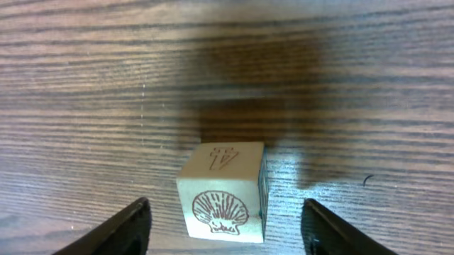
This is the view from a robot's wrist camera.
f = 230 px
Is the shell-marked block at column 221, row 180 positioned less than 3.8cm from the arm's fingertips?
Yes
